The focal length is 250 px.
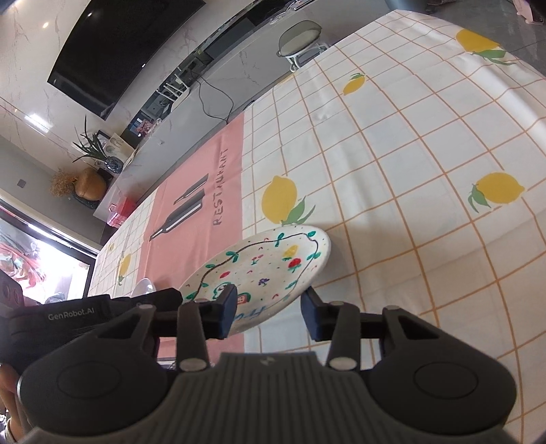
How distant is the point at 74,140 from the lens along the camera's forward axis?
1.751m

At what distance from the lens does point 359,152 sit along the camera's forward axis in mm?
236

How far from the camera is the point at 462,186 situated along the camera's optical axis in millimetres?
154

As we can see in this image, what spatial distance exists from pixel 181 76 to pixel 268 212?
1.745 meters

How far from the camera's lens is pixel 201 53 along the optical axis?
56.64 inches

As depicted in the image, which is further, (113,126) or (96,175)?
(96,175)

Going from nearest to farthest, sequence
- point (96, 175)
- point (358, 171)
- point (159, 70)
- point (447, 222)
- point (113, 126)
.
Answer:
point (447, 222) < point (358, 171) < point (159, 70) < point (113, 126) < point (96, 175)

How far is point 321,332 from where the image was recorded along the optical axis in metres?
0.091

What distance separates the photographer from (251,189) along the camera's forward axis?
1.059 ft

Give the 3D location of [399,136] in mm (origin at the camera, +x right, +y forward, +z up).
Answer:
(125, 211, 90)

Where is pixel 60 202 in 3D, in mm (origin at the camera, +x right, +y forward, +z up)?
(-2231, 2054, 296)

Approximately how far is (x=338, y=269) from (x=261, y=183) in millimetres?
160

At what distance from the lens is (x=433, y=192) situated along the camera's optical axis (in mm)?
170

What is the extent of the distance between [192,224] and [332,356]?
35.5 cm

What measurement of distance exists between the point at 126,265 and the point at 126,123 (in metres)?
1.813

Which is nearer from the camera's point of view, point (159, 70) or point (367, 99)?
point (367, 99)

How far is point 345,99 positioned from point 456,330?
280 millimetres

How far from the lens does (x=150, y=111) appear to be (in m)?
1.734

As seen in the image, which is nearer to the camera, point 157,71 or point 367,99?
point 367,99

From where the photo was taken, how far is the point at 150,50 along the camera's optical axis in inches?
49.63

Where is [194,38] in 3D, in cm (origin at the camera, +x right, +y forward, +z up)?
(-50.7, 132.1, 130.4)

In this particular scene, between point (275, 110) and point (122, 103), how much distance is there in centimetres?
189.7

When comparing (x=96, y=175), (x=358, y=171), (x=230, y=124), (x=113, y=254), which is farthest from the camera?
(x=96, y=175)
